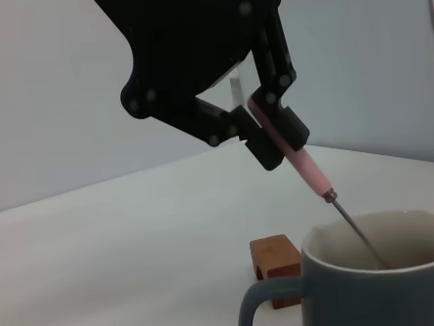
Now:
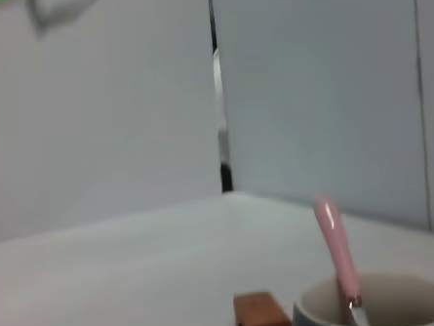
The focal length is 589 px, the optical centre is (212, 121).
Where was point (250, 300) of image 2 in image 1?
[265, 245]
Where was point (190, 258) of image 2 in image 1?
[209, 207]
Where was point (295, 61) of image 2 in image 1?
[304, 1]
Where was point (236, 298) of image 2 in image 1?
[252, 243]
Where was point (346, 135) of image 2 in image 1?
[361, 73]
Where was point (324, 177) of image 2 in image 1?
[340, 118]
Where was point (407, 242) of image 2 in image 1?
[426, 177]
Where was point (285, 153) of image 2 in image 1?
[300, 97]
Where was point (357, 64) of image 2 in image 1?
out of view
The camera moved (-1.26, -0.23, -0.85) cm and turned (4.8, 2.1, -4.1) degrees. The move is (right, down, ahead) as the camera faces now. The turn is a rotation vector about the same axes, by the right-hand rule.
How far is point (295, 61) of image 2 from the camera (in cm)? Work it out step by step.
Same point in image 1: (304, 1)
Lens distortion: small
Corrected for the turn = (304, 1) rotated by (-4.8, -2.1, 4.1) degrees = (287, 58)
Shift in x = 287 - 295 = -8 px, too small to triangulate
Depth by eye ≈ 88.0 cm
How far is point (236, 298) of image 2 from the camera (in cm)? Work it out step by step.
Same point in image 1: (252, 243)
Lens distortion: small
Corrected for the turn = (252, 243) rotated by (-4.8, -2.1, 4.1) degrees = (220, 297)
Shift in x = 220 - 236 = -16 px
Pixels from centre = 220 - 212 = 8 px
Depth = (focal length * move right - pixels from centre * move ahead) / shift = (589 * (-1.26) - 8 * (-0.85)) / (-16) = (-742.14 - (-6.8)) / (-16) = -735.34 / (-16) = 46.0 cm
